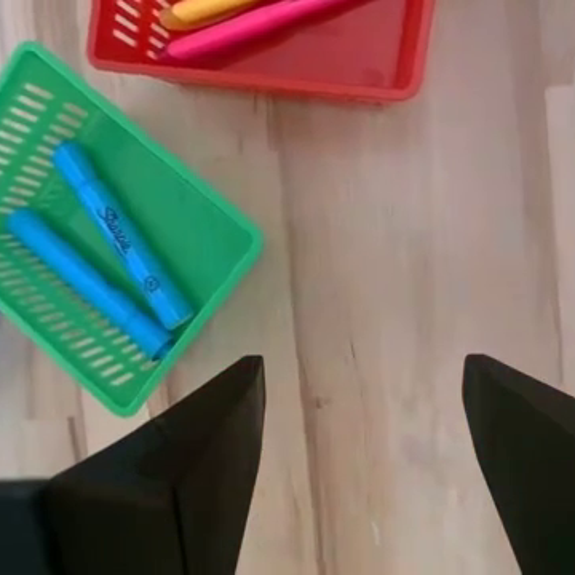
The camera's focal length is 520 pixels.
**Which is closer to the hand's fingertips, the pink marker @ (x=206, y=45) or the blue marker @ (x=170, y=309)?**
blue marker

**What lateral correction lines the TCP up with the green basket @ (x=42, y=109) (cm)? Round it.**
16 to the left

**Determine how far the end effector tips are from the red basket @ (x=347, y=56). (in cm) Round it. Leave out the unit.**
21

**Distance the end effector must still advance to draw level with the green basket @ (x=42, y=109) (cm)? Round it. Leave out the unit.**
19

